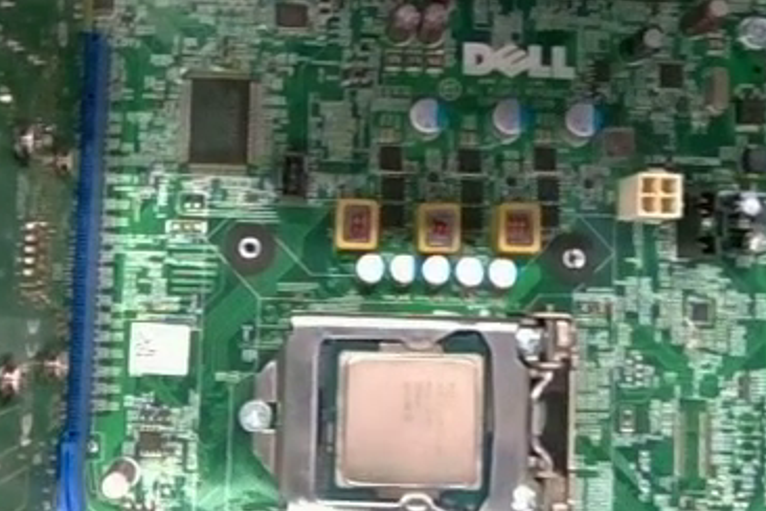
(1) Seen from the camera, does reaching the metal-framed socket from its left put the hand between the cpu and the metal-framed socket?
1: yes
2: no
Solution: 1
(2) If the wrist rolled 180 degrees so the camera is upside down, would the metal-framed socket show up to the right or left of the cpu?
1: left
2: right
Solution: 1
